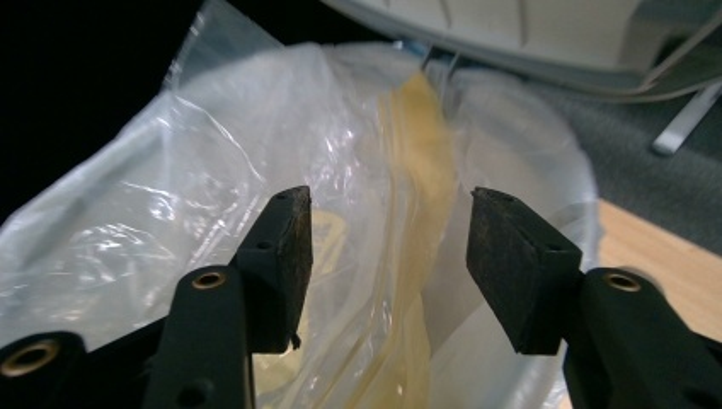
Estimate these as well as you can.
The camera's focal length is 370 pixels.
When the spot at pixel x=508, y=106 and the spot at pixel x=160, y=227 are compared by camera distance, the farther is the spot at pixel x=160, y=227.
Comparing how far the spot at pixel x=213, y=115 and the spot at pixel x=697, y=162 are from the camera, the nearer is the spot at pixel x=213, y=115.
Looking through the camera, the spot at pixel x=571, y=142 is about 0.135 m away.
Given the spot at pixel x=120, y=311 and the spot at pixel x=704, y=227, the farther one from the lens is the spot at pixel x=704, y=227.
The estimated distance from the spot at pixel x=571, y=142 to the spot at pixel x=704, y=227 is 1.294 m.
The direct distance between the spot at pixel x=697, y=162 and the spot at pixel x=120, y=311 works out to 1.596 m.
